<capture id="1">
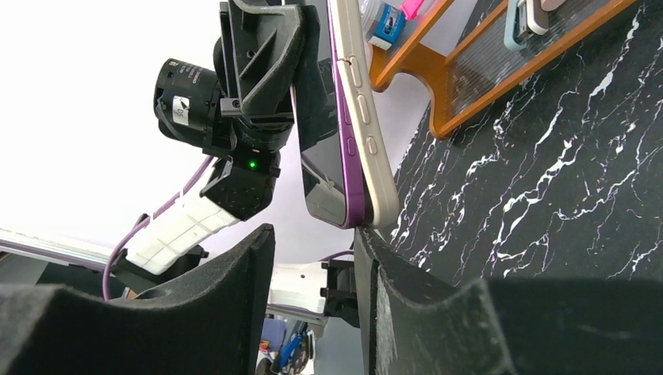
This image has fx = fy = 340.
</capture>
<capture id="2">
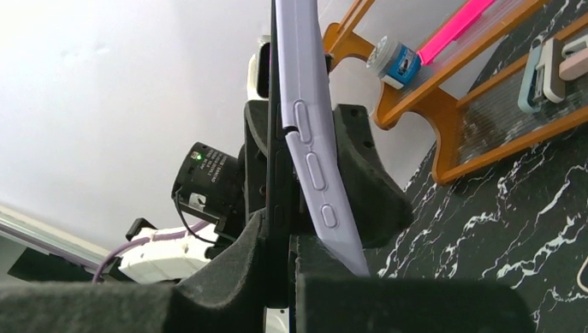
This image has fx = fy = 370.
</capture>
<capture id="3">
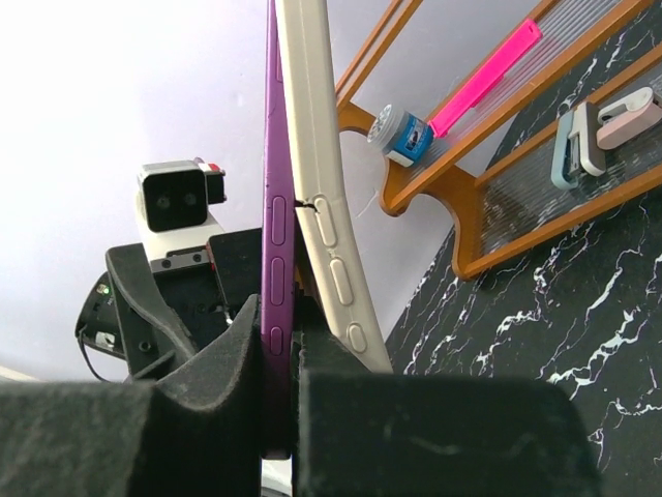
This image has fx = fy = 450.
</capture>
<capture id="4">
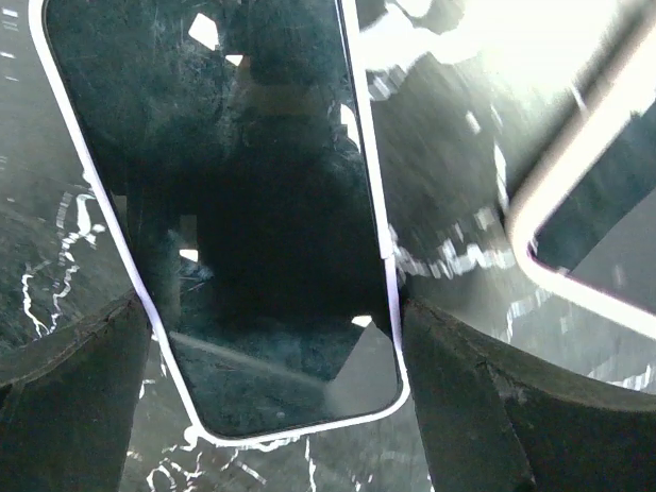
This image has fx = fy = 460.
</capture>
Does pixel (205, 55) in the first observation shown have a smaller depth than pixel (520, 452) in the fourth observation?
no
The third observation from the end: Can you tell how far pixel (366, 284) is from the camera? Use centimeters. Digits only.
3.3
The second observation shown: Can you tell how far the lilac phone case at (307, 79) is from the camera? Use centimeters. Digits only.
11.5
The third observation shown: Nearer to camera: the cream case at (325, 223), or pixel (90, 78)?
cream case at (325, 223)
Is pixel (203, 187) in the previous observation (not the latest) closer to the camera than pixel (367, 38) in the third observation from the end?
yes
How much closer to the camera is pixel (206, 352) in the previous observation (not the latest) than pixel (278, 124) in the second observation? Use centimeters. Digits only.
3.0
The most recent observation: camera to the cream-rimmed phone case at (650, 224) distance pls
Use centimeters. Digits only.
12.5
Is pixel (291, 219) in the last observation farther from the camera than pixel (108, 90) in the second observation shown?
no
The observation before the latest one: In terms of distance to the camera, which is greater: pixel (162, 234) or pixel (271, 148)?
pixel (162, 234)
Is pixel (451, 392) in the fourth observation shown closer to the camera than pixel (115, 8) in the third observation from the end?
yes
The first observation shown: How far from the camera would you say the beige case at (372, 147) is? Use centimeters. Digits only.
13.2
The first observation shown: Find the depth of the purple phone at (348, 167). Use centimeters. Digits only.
13.3
